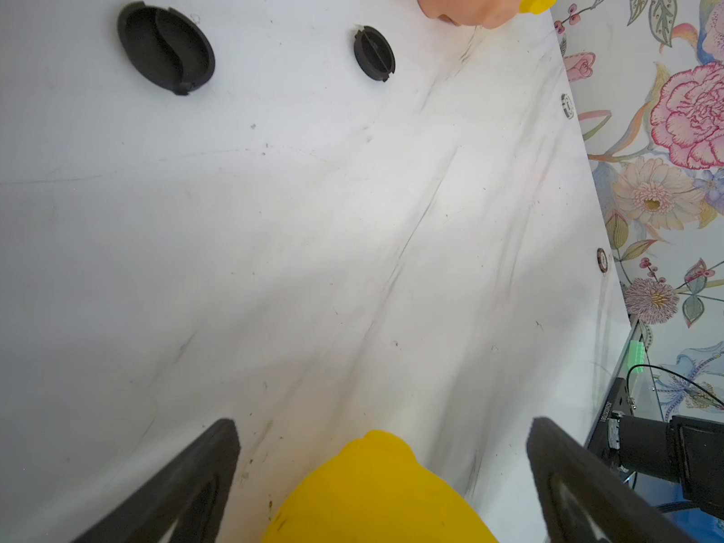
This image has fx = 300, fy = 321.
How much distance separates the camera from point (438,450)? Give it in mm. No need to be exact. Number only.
212
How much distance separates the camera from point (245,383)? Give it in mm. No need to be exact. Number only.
147
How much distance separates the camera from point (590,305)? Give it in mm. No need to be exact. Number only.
431
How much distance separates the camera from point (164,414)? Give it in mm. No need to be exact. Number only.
128
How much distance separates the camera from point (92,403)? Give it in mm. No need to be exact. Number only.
117
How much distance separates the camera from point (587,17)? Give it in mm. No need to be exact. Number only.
519
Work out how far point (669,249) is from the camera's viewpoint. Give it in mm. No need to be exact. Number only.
519
